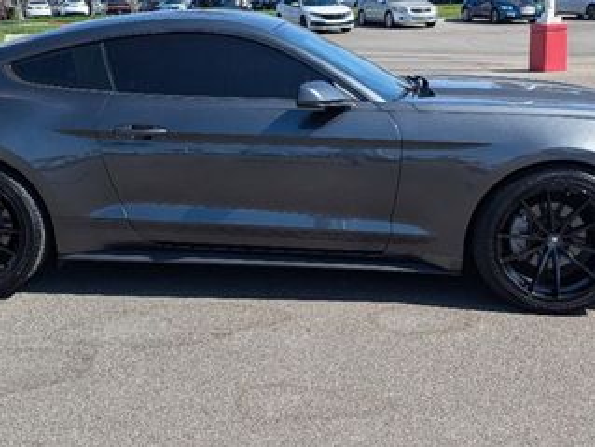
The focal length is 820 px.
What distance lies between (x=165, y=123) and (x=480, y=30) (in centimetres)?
2690

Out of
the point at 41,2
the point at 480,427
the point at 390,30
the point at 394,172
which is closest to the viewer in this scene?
the point at 480,427

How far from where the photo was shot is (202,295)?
13.8 ft

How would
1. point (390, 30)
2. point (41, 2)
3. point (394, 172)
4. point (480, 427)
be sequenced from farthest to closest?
1. point (41, 2)
2. point (390, 30)
3. point (394, 172)
4. point (480, 427)

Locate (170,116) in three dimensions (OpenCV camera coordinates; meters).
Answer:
(-0.63, -0.53, 3.97)

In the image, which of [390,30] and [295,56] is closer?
[295,56]

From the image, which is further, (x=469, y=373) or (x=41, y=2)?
(x=41, y=2)

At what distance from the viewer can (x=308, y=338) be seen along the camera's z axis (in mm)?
3727

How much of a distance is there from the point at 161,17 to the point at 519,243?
214 centimetres

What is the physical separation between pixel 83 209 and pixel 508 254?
2.09 metres

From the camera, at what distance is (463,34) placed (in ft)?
89.5

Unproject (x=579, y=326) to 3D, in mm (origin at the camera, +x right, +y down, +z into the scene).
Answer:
(1299, 473, 3941)

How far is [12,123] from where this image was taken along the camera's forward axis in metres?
4.01

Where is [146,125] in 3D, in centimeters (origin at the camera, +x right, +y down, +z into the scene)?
(-74, -48, 396)

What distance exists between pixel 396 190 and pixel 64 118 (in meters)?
1.68

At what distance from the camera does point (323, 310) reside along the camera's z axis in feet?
13.2

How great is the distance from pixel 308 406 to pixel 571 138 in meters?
1.81

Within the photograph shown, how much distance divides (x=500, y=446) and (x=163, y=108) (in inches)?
85.6

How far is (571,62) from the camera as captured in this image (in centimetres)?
1635

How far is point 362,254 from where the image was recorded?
4034mm

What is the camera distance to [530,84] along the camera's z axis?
467cm

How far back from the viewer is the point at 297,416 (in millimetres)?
3101
